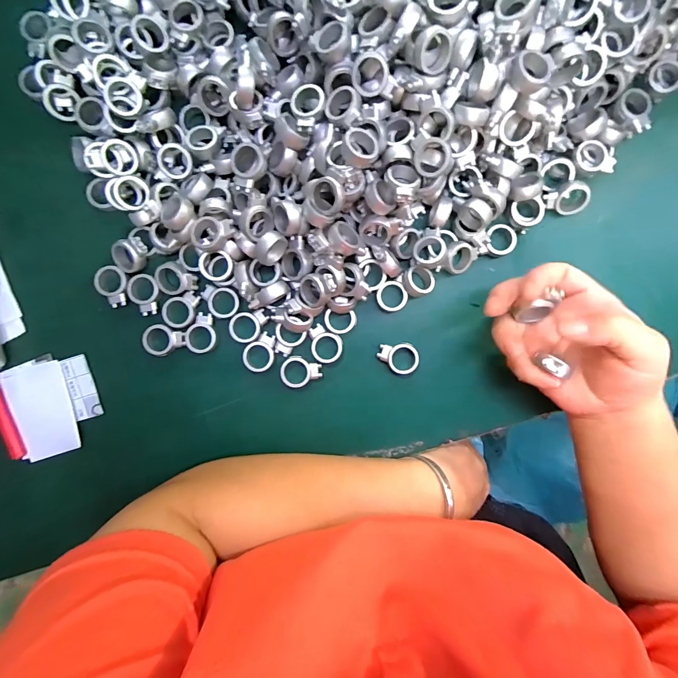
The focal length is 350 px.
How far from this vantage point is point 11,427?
0.305 m

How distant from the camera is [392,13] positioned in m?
0.241

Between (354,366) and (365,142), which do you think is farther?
(354,366)

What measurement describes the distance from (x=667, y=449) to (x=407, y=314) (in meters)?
0.203

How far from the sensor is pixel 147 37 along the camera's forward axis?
27.6cm

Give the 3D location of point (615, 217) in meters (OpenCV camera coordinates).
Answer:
(0.241, -0.106, 0.306)

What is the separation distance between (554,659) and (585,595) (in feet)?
0.145

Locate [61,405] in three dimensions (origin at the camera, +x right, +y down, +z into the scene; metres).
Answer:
(-0.240, 0.057, 0.303)

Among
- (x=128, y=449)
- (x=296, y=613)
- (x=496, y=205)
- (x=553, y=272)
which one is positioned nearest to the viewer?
(x=296, y=613)

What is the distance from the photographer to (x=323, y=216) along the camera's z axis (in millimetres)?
265

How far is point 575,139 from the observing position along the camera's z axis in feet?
0.944

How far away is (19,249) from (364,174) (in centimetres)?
31.1

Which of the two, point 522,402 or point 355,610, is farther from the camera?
point 522,402

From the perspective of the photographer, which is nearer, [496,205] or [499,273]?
[496,205]

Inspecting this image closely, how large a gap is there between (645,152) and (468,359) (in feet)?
0.768

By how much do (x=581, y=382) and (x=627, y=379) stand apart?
33mm

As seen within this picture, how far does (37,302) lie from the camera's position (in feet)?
1.034

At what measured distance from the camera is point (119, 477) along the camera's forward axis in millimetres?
313

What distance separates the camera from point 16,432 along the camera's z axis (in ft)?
1.007

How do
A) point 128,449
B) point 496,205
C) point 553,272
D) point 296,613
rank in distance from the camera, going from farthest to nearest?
point 128,449 > point 496,205 > point 553,272 > point 296,613

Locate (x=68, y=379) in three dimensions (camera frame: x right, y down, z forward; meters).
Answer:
(-0.236, 0.035, 0.305)

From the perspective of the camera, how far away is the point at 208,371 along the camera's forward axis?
303 mm

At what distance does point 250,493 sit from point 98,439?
0.166 meters
